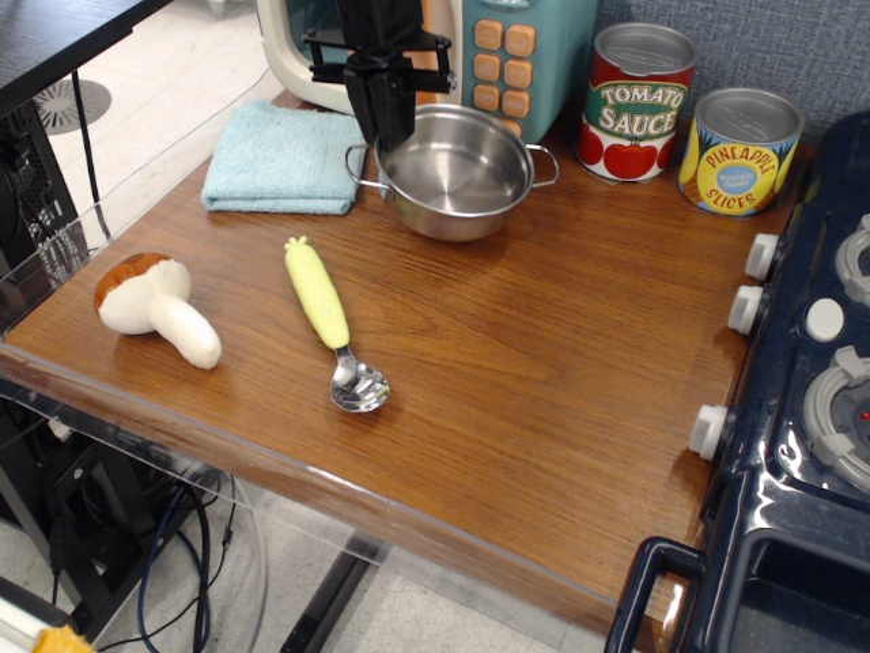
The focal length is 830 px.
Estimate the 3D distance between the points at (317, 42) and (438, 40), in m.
0.08
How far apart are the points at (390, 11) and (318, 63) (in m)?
0.07
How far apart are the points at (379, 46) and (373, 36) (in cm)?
0.7
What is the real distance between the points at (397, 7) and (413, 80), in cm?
4.2
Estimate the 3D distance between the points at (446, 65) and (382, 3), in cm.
4.9
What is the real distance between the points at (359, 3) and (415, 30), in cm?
3.9
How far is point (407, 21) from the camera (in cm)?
48.8
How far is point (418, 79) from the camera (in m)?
0.48
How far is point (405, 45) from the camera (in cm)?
47.0
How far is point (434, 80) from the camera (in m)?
0.48
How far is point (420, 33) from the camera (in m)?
0.48
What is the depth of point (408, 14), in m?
0.49
